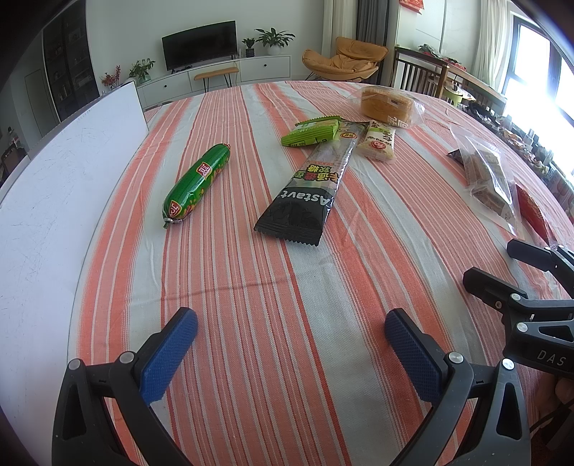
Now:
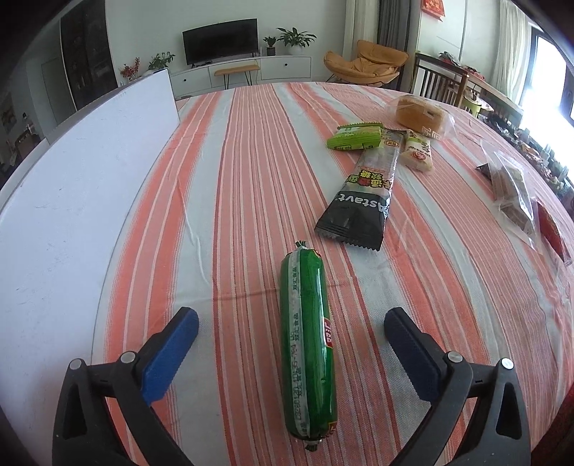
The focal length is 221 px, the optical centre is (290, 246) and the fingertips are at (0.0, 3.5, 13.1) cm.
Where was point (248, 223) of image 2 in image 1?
[196, 226]
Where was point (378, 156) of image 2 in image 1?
[331, 149]
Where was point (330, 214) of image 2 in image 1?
[271, 212]
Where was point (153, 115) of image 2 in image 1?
[120, 128]
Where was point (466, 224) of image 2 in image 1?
[430, 212]
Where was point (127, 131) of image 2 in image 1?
[94, 146]
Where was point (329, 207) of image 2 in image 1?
[271, 205]
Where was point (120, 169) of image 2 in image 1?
[86, 184]
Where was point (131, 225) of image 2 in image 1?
[99, 235]
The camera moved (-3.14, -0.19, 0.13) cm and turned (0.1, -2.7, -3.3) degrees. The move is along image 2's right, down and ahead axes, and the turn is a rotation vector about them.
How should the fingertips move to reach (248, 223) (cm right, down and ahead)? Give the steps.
Same point in image 1: (196, 226)
Lens distortion: too large to triangulate
Depth by eye ~ 15.1 cm
Right of the camera = (x - centre x) * depth / focal length = (248 - 290) * 15.1 / 221 = -2.9 cm
Down from the camera = (y - centre y) * depth / focal length = (223 - 246) * 15.1 / 221 = -1.6 cm
From the fingertips = (right, down, depth) - fingertips = (-2.9, -1.6, 15.1) - (0.0, 3.5, 13.1) = (-2.9, -5.1, 2.0) cm
Between the fingers? no
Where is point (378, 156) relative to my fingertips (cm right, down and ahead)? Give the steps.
Same point in image 1: (331, 149)
Lens distortion: too large to triangulate
Depth by eye ~ 18.3 cm
Right of the camera ~ 8.3 cm
Down from the camera ~ -8.5 cm
From the fingertips = (right, down, depth) - fingertips = (8.3, -8.5, 18.3) - (0.0, 3.5, 13.1) = (8.3, -12.0, 5.2) cm
Between the fingers? no
